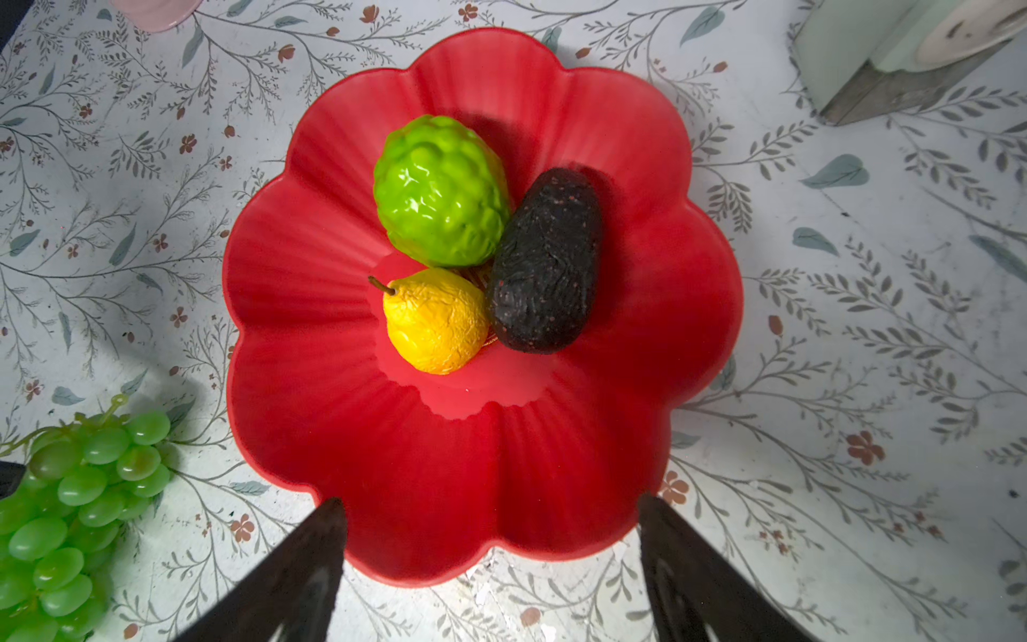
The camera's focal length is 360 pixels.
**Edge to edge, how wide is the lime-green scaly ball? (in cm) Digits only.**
6.3

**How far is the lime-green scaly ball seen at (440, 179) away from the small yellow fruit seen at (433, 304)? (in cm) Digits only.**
5.2

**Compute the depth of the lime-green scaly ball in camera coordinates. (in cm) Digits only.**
16.0

